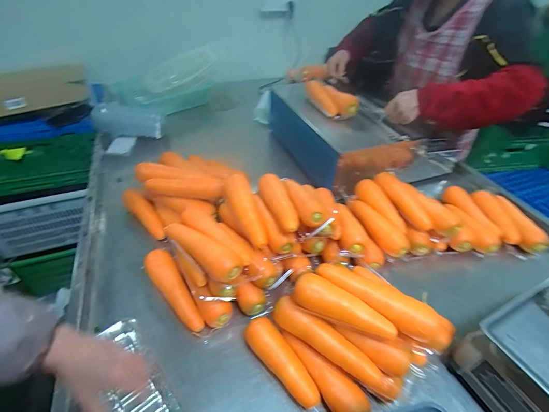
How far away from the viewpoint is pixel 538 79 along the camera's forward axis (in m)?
0.686

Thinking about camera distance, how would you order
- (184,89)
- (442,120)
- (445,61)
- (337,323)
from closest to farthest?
1. (337,323)
2. (442,120)
3. (445,61)
4. (184,89)

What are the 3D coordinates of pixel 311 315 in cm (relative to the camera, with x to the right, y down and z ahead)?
(5.8, 17.5, 47.3)

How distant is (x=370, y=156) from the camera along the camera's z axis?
76.3 centimetres

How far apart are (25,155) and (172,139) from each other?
0.528 m

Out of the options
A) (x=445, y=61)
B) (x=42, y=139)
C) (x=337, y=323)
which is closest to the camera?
(x=337, y=323)

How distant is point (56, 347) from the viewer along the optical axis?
0.355m

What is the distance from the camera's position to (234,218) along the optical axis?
62.6 cm

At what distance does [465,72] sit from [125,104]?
3.670 ft

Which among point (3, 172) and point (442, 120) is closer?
point (442, 120)

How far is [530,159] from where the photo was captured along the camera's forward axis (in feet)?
6.540

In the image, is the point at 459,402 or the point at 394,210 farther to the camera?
the point at 394,210

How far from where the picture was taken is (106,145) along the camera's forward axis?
102.1cm

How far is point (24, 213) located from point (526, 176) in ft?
9.478

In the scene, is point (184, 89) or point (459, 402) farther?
point (184, 89)

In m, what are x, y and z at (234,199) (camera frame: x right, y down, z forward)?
(-0.083, -0.015, 0.618)

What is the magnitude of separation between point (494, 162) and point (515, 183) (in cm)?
21.9

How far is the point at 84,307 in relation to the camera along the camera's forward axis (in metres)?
0.579

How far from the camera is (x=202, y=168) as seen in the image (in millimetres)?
785

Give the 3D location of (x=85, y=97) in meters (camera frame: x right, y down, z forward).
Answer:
(-0.697, -0.401, 1.087)

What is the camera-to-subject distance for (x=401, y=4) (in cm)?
97.4

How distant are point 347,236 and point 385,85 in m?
0.977

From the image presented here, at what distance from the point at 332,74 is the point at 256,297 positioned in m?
0.810
